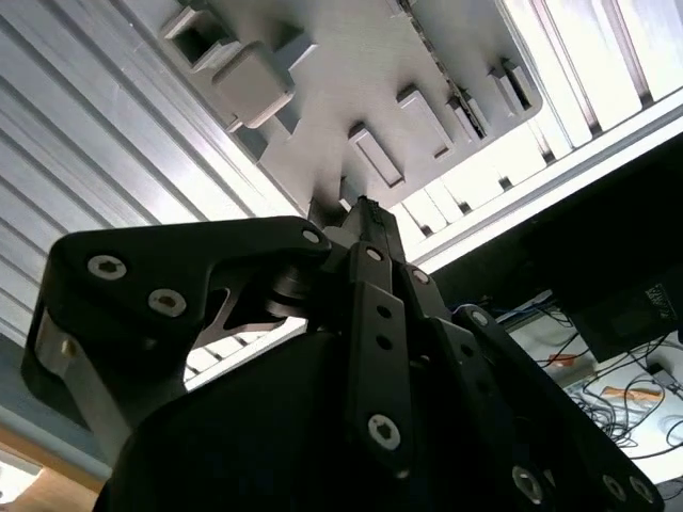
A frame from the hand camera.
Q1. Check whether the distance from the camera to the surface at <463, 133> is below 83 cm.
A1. yes

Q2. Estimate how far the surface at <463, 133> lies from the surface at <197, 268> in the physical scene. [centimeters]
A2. A straight line from the surface at <197, 268> to the surface at <463, 133> would be 29.5 cm long.

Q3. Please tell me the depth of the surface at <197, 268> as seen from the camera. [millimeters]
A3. Seen from the camera, the surface at <197, 268> lies at a depth of 88 mm.

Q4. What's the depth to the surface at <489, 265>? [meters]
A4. The range from the camera to the surface at <489, 265> is 1.365 m.

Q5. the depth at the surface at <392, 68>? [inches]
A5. The surface at <392, 68> appears at a camera distance of 12.3 in.

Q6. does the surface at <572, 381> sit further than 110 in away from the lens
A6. no

